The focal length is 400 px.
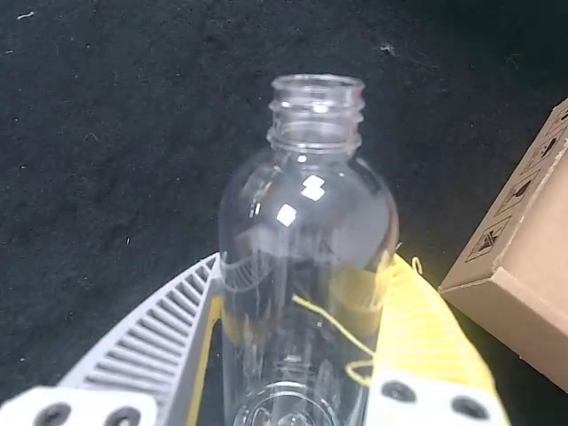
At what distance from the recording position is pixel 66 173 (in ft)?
0.755

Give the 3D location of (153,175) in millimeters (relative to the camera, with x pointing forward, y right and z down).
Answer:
(230, -69, -19)

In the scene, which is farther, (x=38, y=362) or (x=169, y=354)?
(x=38, y=362)

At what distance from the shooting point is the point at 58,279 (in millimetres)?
207

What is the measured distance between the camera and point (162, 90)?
0.253 m

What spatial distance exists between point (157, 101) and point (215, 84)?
3.7 centimetres

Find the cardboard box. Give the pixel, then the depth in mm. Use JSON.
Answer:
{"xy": [523, 265], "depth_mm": 211}

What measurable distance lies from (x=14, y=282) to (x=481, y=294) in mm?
225

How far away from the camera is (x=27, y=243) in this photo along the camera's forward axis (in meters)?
0.214

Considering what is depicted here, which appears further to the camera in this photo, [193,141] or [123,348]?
[193,141]

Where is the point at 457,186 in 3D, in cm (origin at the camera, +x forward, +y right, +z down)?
(23.1, 10.5, -1.2)

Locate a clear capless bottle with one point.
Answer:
[305, 232]

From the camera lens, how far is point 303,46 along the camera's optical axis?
0.267 metres

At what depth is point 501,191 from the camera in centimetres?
22.8

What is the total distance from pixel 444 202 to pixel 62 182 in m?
0.215

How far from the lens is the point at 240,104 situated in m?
0.250

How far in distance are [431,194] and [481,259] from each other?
0.175 feet

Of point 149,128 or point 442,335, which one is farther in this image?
point 149,128

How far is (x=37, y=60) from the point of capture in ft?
0.853
